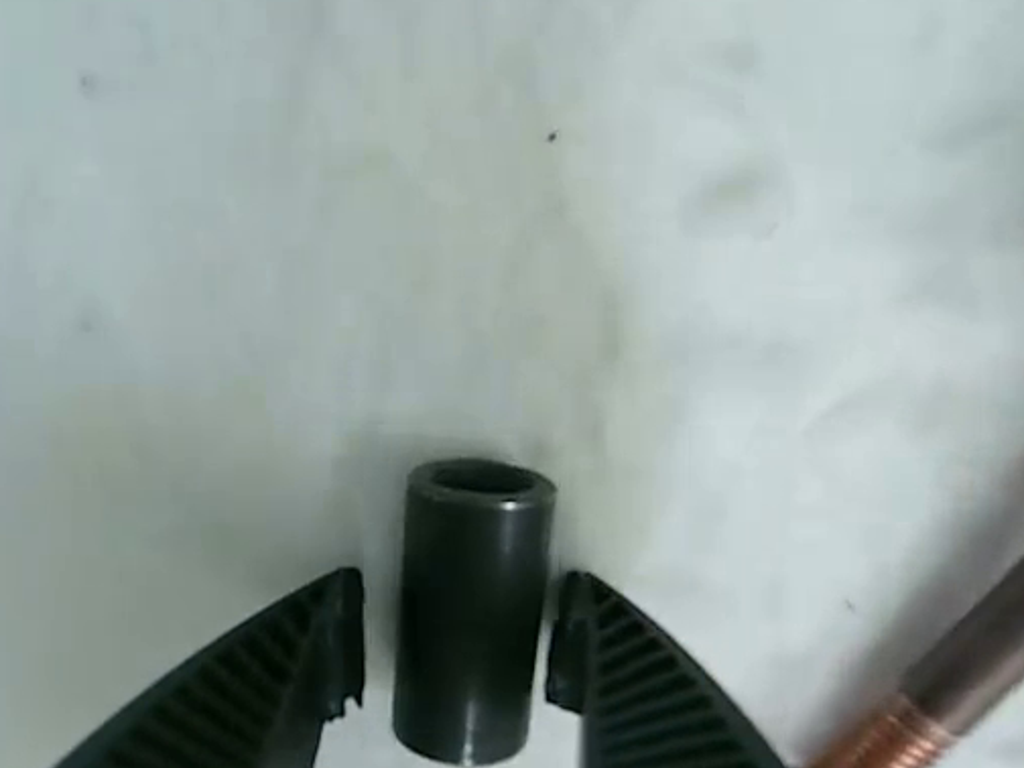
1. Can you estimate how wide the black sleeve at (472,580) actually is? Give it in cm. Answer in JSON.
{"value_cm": 1.9}
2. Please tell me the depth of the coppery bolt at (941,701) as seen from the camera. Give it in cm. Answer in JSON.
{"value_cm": 12.3}
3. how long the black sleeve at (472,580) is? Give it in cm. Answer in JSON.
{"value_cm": 4.0}
